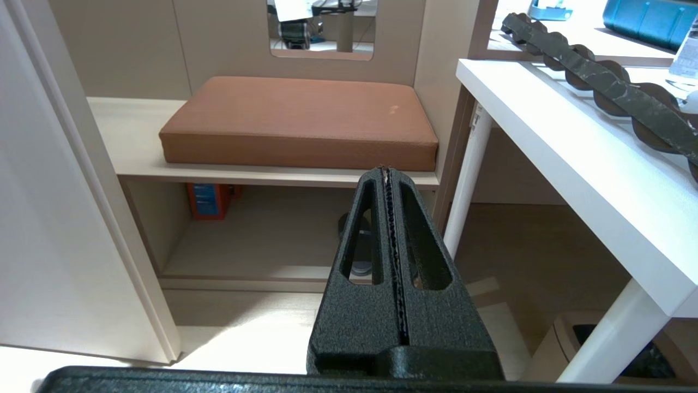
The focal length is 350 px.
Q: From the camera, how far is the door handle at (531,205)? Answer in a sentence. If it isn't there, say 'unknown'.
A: unknown
Q: Where in the image can you see any table? If it isn't there, say 'unknown'.
A: (572,163)
Q: Locate the cushion with one point. If it isn't there, say 'unknown'.
A: (299,123)
Q: What's the z-distance of the spot at (481,83) from the camera? Answer in a sentence.
A: The z-distance from the camera to the spot at (481,83) is 60.0 cm.
